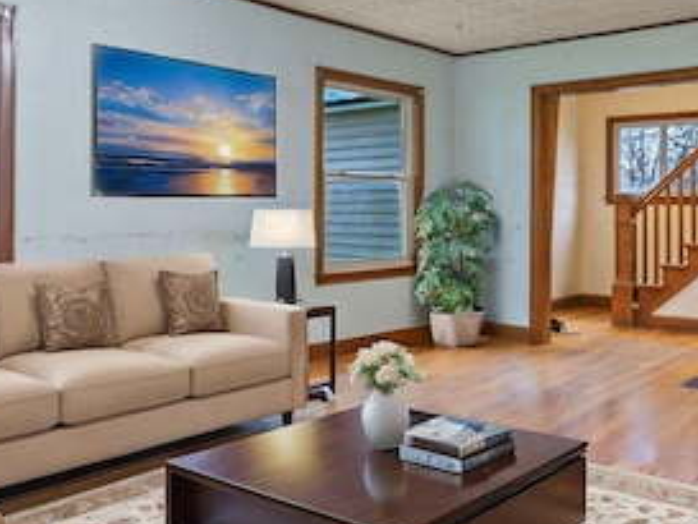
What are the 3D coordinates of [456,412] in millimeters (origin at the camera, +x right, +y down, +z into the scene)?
(626, 850, 4587)

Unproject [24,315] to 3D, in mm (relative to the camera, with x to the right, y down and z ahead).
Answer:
(-1493, 237, 3879)

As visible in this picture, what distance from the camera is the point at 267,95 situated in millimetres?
5491

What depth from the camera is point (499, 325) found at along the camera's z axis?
7.02m

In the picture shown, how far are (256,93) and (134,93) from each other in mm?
930

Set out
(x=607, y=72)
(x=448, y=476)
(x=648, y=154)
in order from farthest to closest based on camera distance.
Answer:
(x=648, y=154) → (x=607, y=72) → (x=448, y=476)

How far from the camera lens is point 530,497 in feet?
7.80

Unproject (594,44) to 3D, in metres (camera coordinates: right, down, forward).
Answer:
(1.99, -1.76, 6.20)

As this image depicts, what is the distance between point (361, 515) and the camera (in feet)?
6.84

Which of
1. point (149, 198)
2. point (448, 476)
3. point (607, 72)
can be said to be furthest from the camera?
point (607, 72)

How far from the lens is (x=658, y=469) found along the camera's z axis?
3.56 metres

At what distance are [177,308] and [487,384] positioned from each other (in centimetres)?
214

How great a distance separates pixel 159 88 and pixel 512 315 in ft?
11.9

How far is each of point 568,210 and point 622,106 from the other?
1.35 metres

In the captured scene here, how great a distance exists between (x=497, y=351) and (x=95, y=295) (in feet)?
11.4

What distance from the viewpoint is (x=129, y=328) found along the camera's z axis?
4190 mm

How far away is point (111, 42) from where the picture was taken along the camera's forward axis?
4653 millimetres

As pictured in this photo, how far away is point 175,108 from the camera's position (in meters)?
4.98

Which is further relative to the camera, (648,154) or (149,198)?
(648,154)

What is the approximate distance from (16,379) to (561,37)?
4.80 meters

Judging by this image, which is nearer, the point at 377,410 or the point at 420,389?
the point at 377,410

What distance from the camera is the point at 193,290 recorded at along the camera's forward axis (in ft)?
14.3
